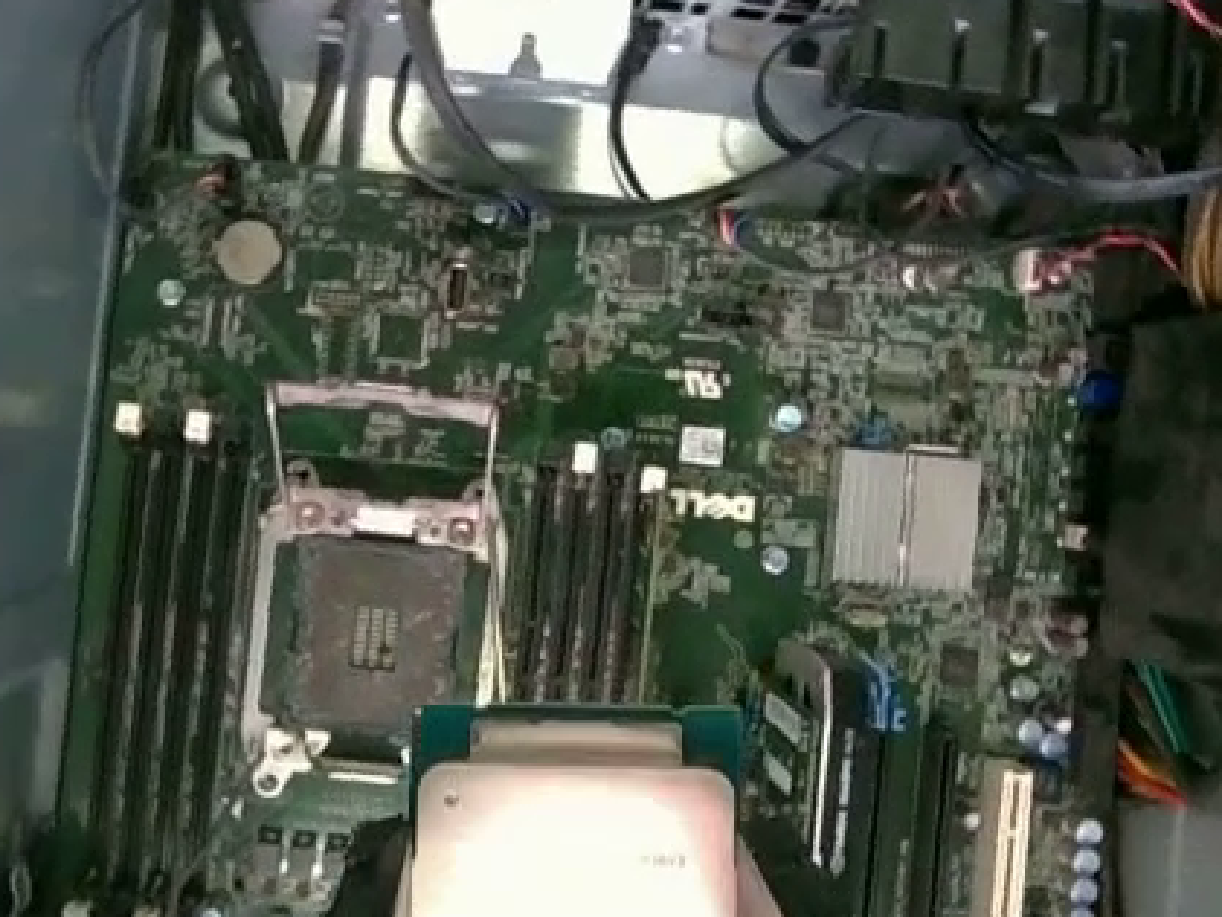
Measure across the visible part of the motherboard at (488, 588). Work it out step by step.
Actual span ≈ 30.6 cm
Edges: (88, 556), (1083, 636)
Apparent span = √((1083 − 88)² + (636 − 556)²) = 998 px
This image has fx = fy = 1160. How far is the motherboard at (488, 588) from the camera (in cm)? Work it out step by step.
Depth = focal length × actual span / apparent span = 1160 × 30.6 / 998 = 35.6 cm
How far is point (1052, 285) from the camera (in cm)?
36.2
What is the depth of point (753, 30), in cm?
37.6
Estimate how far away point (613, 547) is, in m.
0.352
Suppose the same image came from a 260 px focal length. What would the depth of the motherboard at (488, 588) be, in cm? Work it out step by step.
Depth = focal length × actual span / apparent span = 260 × 30.6 / 998 = 8.0 cm
